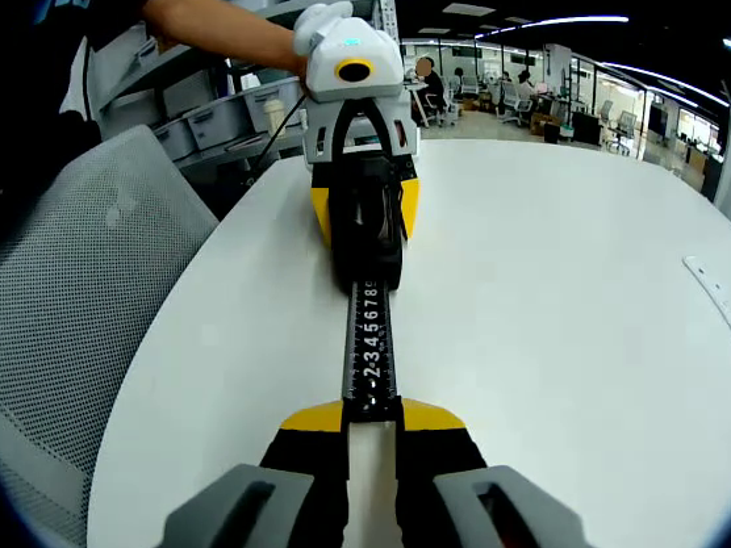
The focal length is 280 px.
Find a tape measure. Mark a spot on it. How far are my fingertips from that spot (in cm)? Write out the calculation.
Where the fingertips would meet: at (384, 397), depth ≈ 12.5 cm
Tape measure: at (368, 392), depth ≈ 12.5 cm
Ahead = object depth − fingertip depth = 12.5 − 12.5 = 0.0 cm
Right of the fingertips ≈ -0.7 cm
Down from the fingertips ≈ -0.3 cm
Distance = √(ahead² + right² + down²) = √(0.0² + (-0.7)² + (-0.3)²) = 0.8 cm
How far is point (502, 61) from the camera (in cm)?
411.2
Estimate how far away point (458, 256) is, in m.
0.218
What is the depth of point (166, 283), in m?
0.255
